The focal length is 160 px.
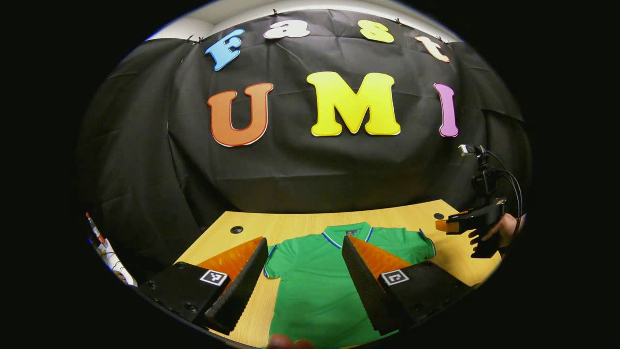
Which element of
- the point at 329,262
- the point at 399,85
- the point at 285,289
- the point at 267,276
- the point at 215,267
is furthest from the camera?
the point at 399,85

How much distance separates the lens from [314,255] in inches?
14.69

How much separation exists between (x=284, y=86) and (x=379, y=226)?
2.204ft

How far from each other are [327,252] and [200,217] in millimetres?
656

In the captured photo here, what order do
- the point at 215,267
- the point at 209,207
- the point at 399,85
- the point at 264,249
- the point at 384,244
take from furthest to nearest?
the point at 209,207, the point at 399,85, the point at 384,244, the point at 264,249, the point at 215,267

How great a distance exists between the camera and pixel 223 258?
92mm

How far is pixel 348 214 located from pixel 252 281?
0.53m

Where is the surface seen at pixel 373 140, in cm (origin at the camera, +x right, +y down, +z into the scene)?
(22.9, -14.7, 50.1)

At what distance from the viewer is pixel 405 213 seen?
51.8 cm

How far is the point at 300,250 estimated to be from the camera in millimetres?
401

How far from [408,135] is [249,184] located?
2.132 feet

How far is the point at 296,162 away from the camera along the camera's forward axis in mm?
555

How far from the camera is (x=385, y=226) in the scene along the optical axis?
468 millimetres

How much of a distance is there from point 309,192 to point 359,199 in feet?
0.67

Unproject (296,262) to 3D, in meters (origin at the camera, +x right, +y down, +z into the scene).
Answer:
(-0.032, 0.255, 0.349)

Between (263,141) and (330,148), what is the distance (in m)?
0.25

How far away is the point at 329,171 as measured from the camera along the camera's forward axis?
55.8 cm

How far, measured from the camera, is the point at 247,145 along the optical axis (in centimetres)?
54.5

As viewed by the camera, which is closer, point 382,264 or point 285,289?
point 382,264

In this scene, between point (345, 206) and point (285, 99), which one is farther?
point (345, 206)

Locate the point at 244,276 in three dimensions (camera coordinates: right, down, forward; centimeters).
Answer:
(-4.2, 7.3, 7.5)

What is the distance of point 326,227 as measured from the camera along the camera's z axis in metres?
0.49
